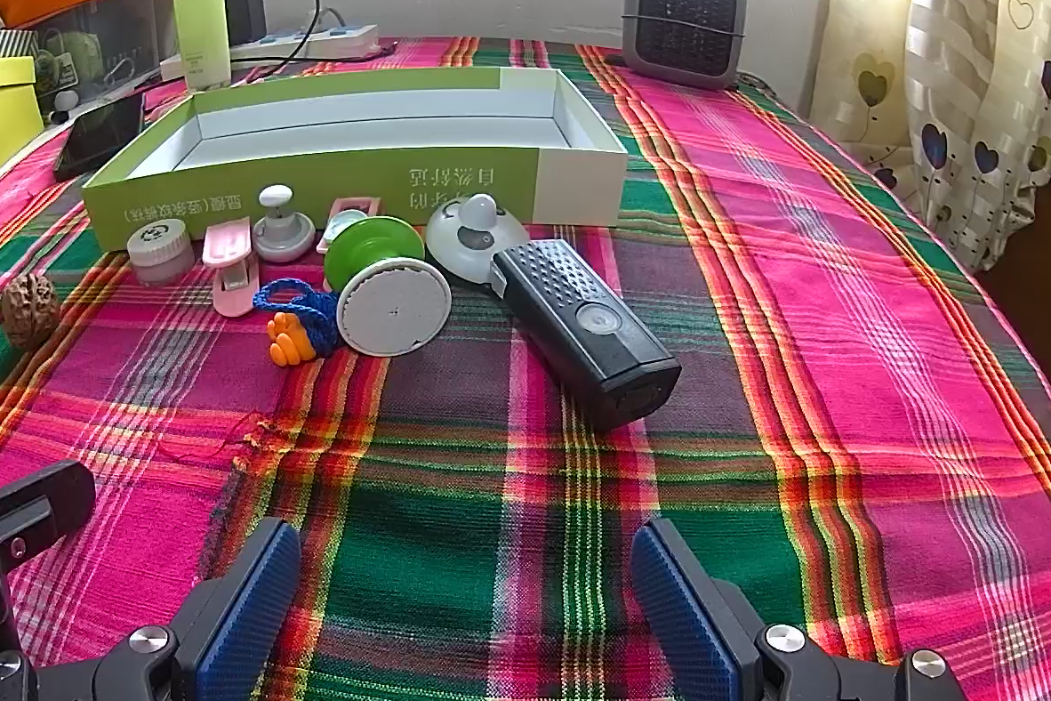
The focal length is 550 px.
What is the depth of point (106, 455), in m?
0.14
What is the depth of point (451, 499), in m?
0.13
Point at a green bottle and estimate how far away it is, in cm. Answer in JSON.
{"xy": [200, 18], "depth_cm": 37.5}
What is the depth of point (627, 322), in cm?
14.5
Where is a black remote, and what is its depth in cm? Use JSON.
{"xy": [615, 371], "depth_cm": 13.3}
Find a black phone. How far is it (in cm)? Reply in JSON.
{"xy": [101, 130], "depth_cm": 34.3}
